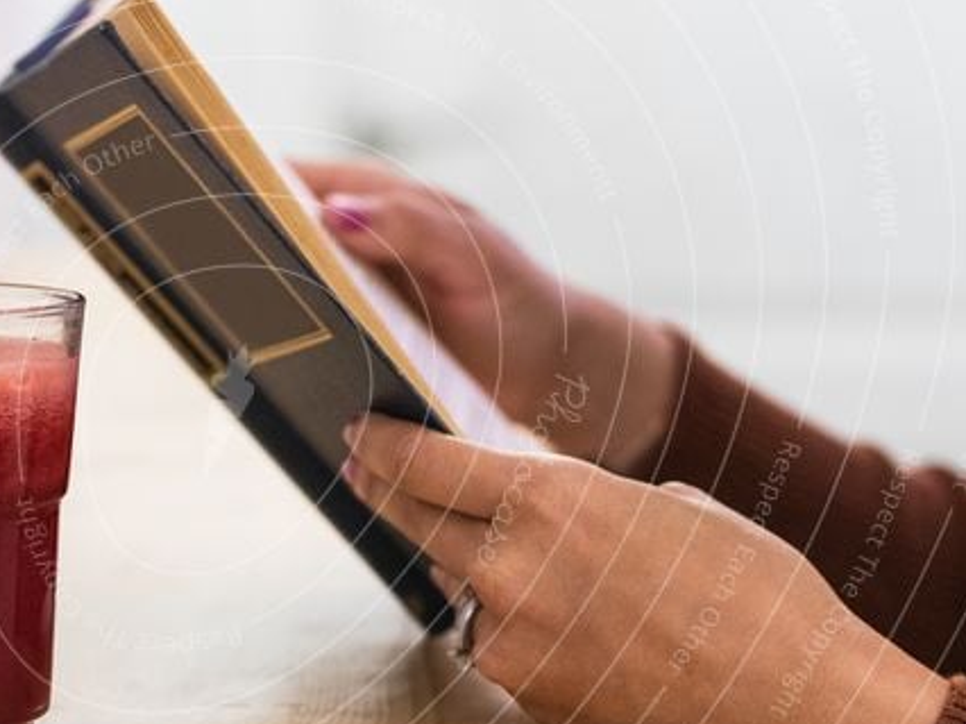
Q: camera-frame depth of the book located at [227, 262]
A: Approximately 74.9 cm.
